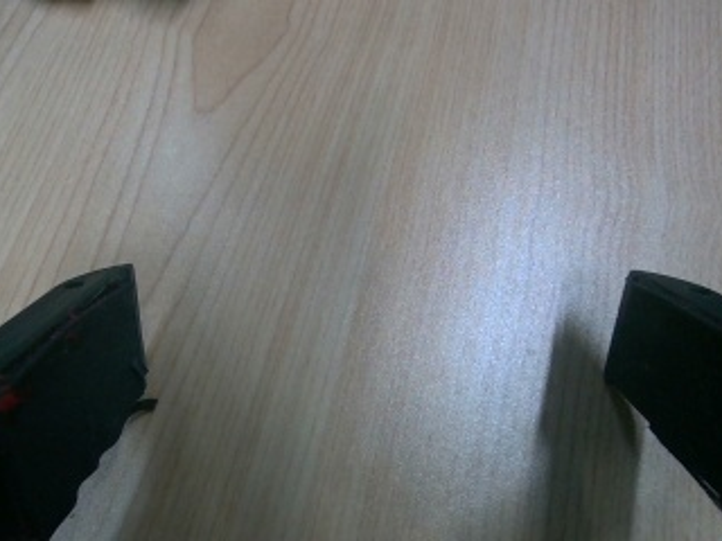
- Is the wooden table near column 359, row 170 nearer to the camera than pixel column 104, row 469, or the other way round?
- pixel column 104, row 469
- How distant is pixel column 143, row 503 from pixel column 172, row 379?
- 0.9 inches
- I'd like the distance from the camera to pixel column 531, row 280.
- 4.2 inches
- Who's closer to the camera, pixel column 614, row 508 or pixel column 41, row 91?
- pixel column 614, row 508
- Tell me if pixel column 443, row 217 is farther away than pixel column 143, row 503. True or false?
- true
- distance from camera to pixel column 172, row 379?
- 3.7 inches
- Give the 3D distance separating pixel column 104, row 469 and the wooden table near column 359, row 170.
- 3.2 inches
